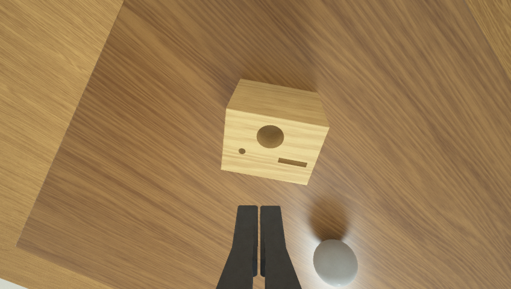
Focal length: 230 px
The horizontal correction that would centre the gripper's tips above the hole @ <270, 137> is 2 centimeters.
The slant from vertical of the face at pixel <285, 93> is 0 degrees.
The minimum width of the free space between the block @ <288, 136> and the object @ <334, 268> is 18 centimeters.
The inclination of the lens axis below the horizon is 56 degrees.
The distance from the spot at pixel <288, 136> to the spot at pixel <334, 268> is 25 centimeters.
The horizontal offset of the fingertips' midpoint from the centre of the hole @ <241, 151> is 4 centimeters.
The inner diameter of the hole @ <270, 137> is 2 centimeters.
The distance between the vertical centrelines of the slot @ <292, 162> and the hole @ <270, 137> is 3 centimeters.
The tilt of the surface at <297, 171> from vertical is 90 degrees.
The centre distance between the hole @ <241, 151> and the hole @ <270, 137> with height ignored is 3 centimeters.
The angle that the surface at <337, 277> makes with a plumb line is 67 degrees.
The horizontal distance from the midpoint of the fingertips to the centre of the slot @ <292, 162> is 5 centimeters.
